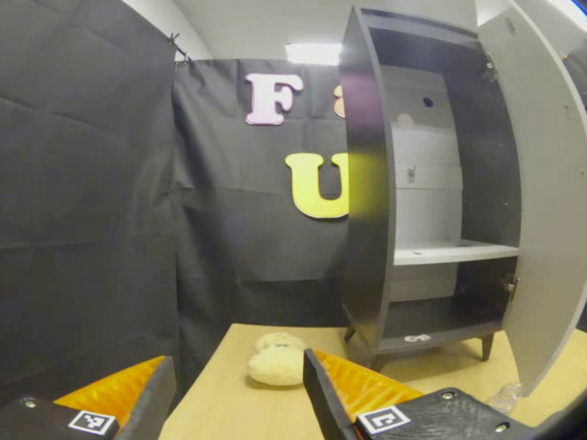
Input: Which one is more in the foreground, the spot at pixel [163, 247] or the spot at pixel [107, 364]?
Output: spot at pixel [107, 364]
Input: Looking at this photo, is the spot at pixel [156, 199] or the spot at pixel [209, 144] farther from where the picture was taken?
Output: spot at pixel [209, 144]
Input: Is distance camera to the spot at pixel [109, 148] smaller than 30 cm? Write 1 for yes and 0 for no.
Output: 0
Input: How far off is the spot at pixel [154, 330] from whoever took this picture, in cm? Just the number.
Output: 93.9
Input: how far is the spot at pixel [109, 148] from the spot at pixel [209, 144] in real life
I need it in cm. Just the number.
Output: 51.3
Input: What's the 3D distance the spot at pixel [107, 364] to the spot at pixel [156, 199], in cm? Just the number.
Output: 74.2
